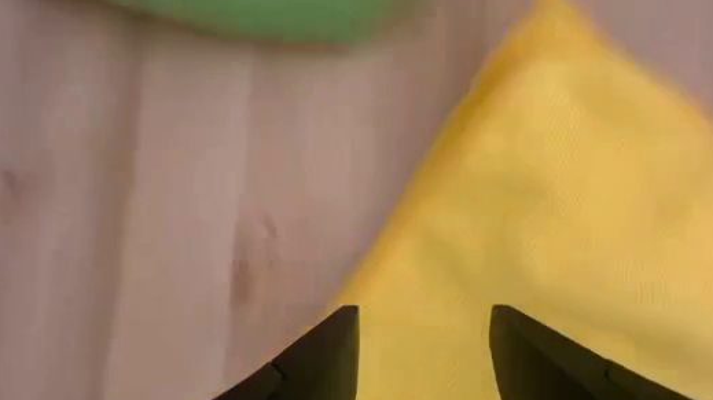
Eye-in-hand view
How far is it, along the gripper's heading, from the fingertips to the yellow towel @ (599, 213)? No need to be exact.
around 3 inches
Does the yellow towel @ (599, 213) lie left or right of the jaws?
right
